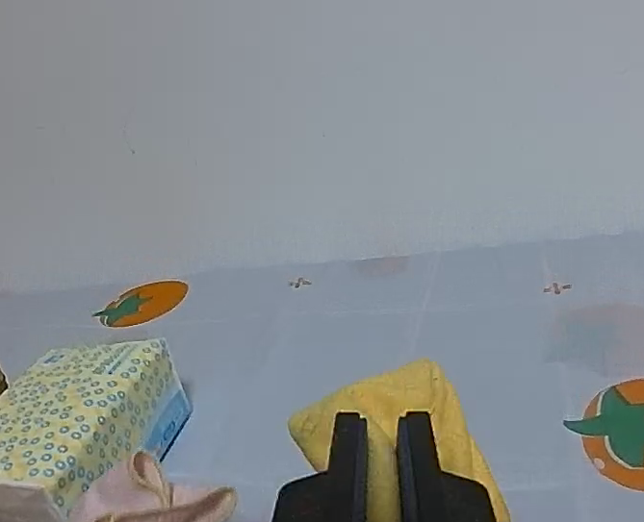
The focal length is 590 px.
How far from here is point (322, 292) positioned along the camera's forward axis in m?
0.454

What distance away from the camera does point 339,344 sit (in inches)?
14.57

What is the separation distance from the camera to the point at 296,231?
1.613 ft

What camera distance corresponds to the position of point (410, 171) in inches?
17.82

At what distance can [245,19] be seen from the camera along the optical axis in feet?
1.437

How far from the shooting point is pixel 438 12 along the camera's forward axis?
404 millimetres

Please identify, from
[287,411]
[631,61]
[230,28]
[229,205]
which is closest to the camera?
[287,411]

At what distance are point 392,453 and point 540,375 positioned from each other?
198mm

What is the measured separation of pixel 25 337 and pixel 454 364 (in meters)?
0.371

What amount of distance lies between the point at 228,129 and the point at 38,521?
342mm

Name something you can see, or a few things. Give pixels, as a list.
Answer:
- folded yellow cloth (417,400)

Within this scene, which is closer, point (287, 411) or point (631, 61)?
point (287, 411)

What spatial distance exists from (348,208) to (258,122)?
10.0 centimetres

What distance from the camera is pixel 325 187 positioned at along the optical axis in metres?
0.473

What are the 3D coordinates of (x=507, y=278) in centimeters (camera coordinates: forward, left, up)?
(41.5, -13.3, -1.2)

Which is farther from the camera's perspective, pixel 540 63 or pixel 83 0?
pixel 83 0

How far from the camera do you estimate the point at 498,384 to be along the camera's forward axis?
291 mm

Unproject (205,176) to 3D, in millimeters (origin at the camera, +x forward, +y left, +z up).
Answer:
(493, 98, 71)
